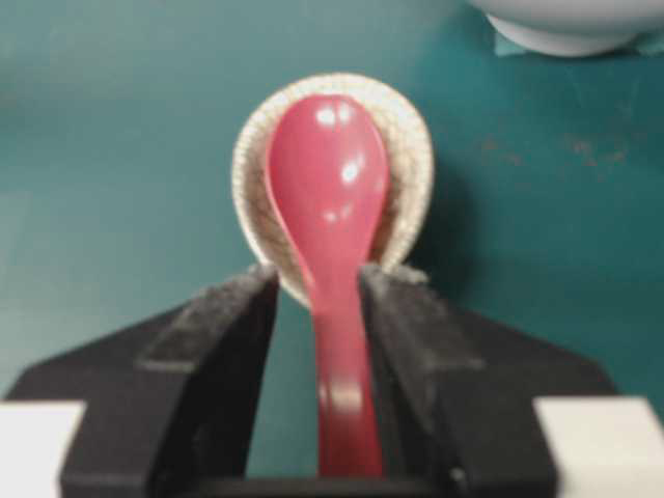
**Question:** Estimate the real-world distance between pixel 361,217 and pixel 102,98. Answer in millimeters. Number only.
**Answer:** 140

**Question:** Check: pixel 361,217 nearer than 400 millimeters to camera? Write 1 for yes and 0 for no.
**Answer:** 1

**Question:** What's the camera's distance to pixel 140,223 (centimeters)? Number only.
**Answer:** 23.8

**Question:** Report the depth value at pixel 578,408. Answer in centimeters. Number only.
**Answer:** 8.1

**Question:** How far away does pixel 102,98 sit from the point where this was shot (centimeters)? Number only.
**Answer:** 27.6

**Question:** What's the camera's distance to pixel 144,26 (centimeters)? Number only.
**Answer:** 29.9

